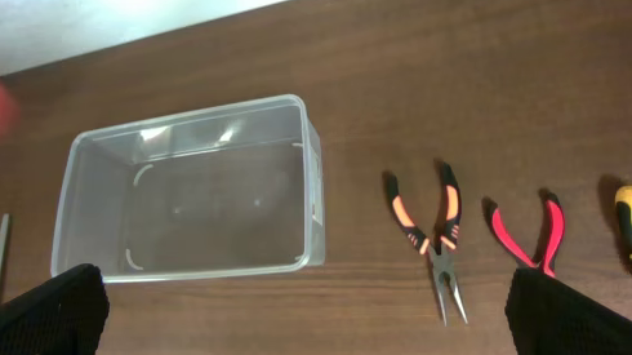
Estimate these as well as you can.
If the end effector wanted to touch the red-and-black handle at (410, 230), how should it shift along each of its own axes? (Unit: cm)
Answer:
Move 11 cm to the right, 21 cm down and 30 cm forward.
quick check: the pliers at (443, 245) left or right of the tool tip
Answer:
Pretty sure it's right.
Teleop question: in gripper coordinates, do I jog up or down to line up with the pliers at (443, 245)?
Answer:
For pointing at the pliers at (443, 245), the required vertical shift in the tool frame is down.
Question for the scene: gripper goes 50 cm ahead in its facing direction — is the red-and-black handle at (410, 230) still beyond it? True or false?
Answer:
False.
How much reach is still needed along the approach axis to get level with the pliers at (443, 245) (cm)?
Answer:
Close to 28 cm.
